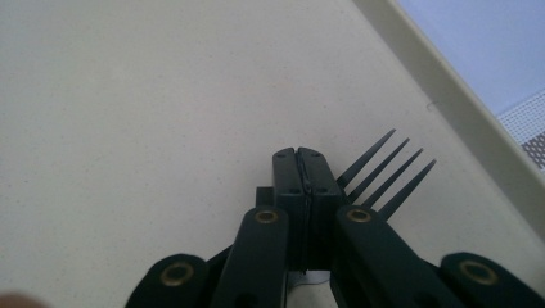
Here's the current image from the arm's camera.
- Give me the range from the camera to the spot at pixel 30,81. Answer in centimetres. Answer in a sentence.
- In camera coordinates, the spot at pixel 30,81 has a depth of 14.0 centimetres.
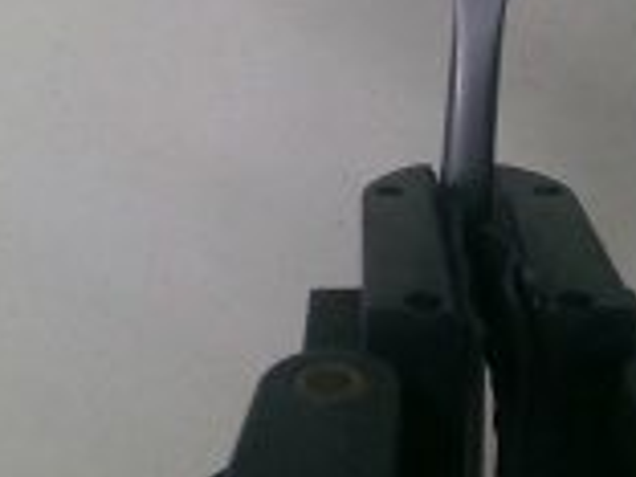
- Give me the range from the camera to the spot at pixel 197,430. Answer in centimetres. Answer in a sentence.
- In camera coordinates, the spot at pixel 197,430 has a depth of 17.5 centimetres.
